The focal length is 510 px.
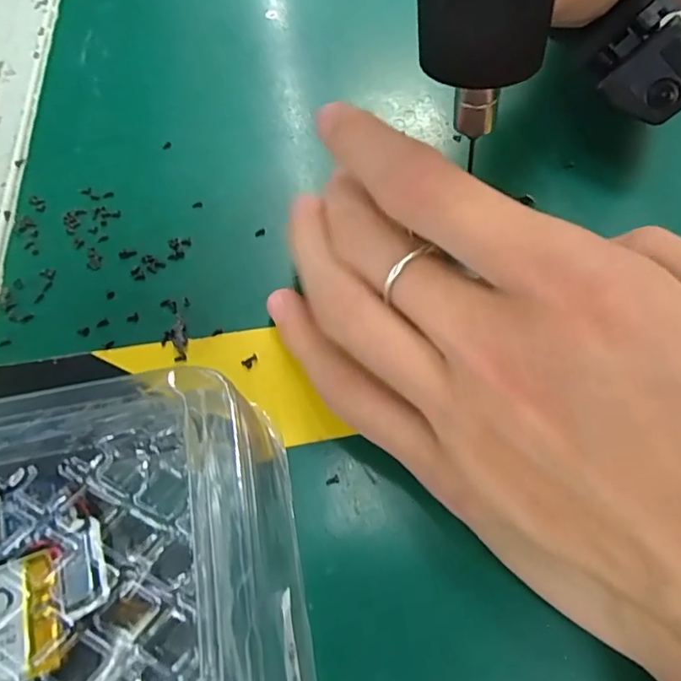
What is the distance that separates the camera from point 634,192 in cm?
20.0

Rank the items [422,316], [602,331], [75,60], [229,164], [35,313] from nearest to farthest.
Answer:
[602,331]
[422,316]
[35,313]
[229,164]
[75,60]

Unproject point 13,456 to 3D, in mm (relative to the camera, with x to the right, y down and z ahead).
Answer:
(-67, 23, 114)

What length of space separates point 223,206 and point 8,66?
12.3 centimetres

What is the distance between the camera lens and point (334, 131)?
0.137 meters

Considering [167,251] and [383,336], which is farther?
[167,251]

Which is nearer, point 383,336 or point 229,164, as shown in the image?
point 383,336

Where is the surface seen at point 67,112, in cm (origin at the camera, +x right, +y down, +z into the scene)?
(-11.0, -9.4, 21.2)

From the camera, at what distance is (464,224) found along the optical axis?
107 millimetres

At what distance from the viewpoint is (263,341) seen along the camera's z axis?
16.5 cm

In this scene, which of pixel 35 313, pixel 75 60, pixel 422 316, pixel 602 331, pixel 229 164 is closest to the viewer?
pixel 602 331

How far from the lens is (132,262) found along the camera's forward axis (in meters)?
0.178

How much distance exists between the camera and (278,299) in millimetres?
159

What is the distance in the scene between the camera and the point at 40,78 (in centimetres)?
22.1

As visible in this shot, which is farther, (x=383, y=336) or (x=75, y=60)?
(x=75, y=60)

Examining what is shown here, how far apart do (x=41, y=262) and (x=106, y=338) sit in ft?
0.128

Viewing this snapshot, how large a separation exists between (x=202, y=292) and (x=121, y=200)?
5.2 centimetres

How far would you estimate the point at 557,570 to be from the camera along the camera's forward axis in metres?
0.114

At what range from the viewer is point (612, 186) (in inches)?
7.93

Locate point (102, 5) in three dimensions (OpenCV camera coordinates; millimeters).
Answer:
(-114, -163, 248)

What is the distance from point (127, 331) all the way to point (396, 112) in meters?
0.137

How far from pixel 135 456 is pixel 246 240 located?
9.2cm
